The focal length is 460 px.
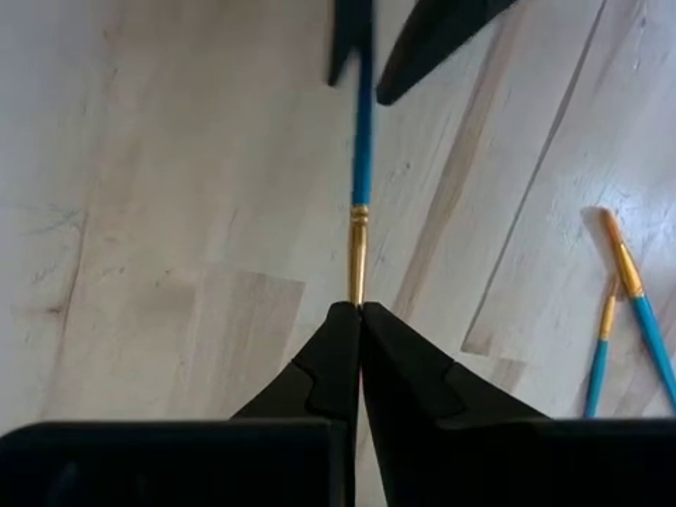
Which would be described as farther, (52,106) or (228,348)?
(228,348)

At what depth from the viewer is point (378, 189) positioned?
0.632 feet

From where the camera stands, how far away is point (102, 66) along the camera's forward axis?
15.2 cm

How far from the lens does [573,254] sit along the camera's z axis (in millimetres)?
232

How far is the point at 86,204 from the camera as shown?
0.164 m

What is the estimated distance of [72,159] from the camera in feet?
0.520

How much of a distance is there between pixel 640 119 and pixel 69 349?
0.271 m

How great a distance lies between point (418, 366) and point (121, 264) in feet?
0.461

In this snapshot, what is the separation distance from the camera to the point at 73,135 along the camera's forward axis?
0.156m

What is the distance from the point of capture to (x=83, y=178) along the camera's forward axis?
161 millimetres

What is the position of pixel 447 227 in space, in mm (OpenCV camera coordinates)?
(49, -12, 207)

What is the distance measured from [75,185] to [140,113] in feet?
0.115

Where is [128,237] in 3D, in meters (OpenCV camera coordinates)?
(-0.080, -0.006, 0.172)

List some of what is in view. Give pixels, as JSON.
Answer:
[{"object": "gold ferrule", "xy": [358, 261]}]

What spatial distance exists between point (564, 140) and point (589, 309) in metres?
0.094

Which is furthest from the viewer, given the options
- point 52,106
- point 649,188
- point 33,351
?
point 649,188

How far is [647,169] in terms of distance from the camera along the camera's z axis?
226 millimetres

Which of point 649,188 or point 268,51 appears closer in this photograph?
point 268,51
